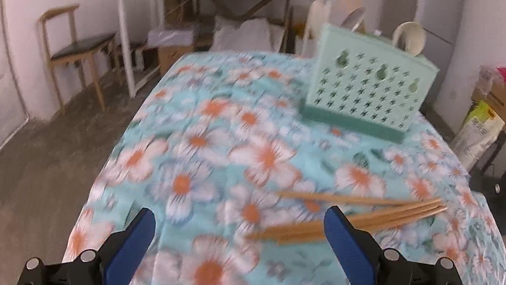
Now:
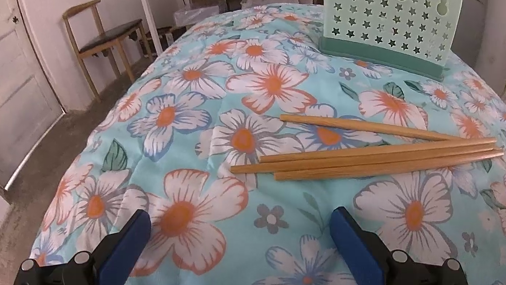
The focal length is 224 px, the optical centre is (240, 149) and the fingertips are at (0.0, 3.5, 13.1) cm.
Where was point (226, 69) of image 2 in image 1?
[226, 138]
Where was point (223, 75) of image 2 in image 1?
[224, 145]
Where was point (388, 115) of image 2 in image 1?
[355, 187]
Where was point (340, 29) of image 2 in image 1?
[321, 100]
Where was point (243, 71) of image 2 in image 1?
[242, 142]
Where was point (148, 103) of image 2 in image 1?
[160, 167]
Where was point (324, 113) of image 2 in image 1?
[308, 187]
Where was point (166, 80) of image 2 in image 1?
[173, 143]
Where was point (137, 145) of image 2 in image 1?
[159, 209]
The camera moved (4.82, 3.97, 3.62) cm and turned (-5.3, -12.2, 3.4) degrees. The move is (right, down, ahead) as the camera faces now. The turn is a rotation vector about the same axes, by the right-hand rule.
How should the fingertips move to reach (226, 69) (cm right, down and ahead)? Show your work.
In image 1: (226, 138)
Lens distortion: small
Corrected for the turn = (226, 138) rotated by (5.3, 12.2, -3.4) degrees = (273, 116)
Shift in x = 273 - 226 = 47 px
Pixels from centre = 273 - 240 = 33 px
Depth = (focal length · move right - pixels from centre · move ahead) / shift = (224 · 4.82 - 33 · 3.62) / 47 = (1079.68 - 119.46) / 47 = 960.22 / 47 = 20.4 cm
Right of the camera ≈ -1.4 cm
Down from the camera ≈ -7.6 cm
From the fingertips = (right, down, depth) - fingertips = (-1.4, -7.6, 20.4) - (0.0, 3.5, 13.1) = (-1.4, -11.1, 7.3) cm
Would the fingertips close on that exact spot? no
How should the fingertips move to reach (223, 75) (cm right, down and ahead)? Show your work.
In image 1: (224, 145)
Lens distortion: small
Corrected for the turn = (224, 145) rotated by (5.3, 12.2, -3.4) degrees = (271, 124)
Shift in y = 124 - 75 = 49 px
Pixels from centre = 124 - 149 = -25 px
Depth = (focal length · move down - pixels from centre · move ahead) / shift = (224 · 3.97 - (-25) · 3.62) / 49 = (889.28 - (-90.5)) / 49 = 979.78 / 49 = 20.0 cm
Right of the camera ≈ -1.6 cm
Down from the camera ≈ -6.9 cm
From the fingertips = (right, down, depth) - fingertips = (-1.6, -6.9, 20.0) - (0.0, 3.5, 13.1) = (-1.6, -10.4, 6.9) cm
Would the fingertips close on that exact spot? no
